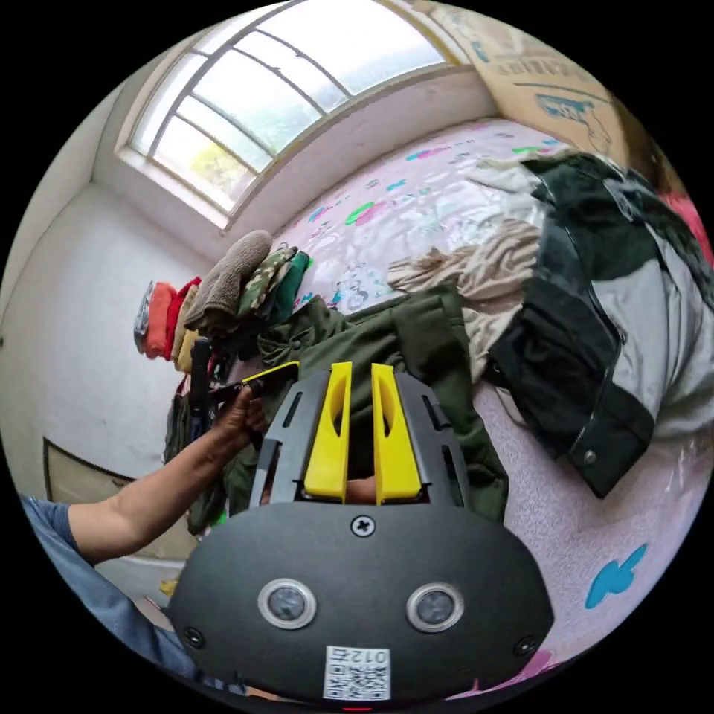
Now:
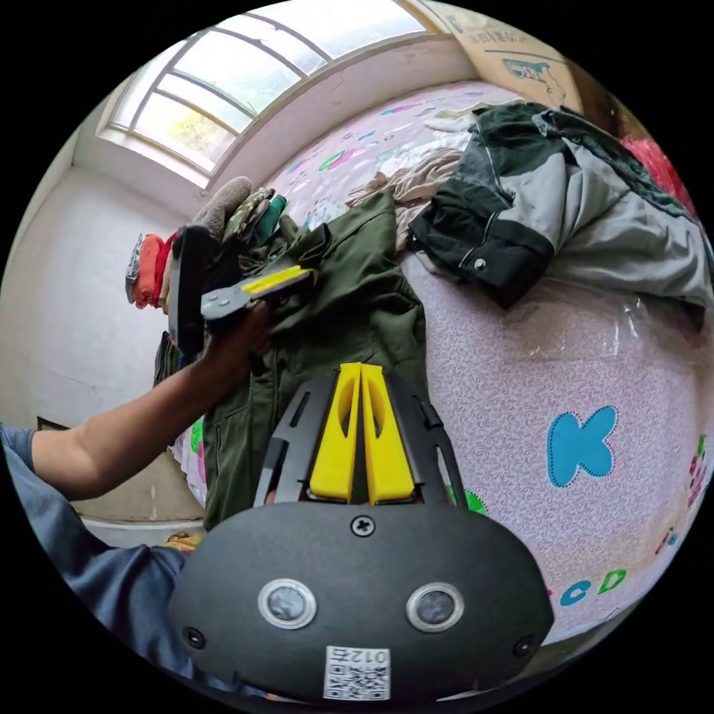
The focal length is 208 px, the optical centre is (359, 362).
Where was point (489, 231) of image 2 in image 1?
[602, 402]
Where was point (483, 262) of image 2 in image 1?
[594, 457]
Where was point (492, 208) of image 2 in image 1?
[600, 350]
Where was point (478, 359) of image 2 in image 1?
[553, 531]
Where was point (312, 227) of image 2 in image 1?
[345, 312]
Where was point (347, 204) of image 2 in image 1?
[390, 285]
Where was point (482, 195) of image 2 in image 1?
[580, 318]
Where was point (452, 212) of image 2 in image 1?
[557, 355]
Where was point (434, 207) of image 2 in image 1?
[526, 331]
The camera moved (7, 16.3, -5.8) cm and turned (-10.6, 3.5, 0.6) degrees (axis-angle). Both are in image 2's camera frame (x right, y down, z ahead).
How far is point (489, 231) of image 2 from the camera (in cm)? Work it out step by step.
Same point in image 1: (602, 402)
Lens distortion: too large to triangulate
Estimated depth ≈ 18.6 cm
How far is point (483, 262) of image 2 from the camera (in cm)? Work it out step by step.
Same point in image 1: (594, 457)
Lens distortion: too large to triangulate
Estimated depth ≈ 18.0 cm
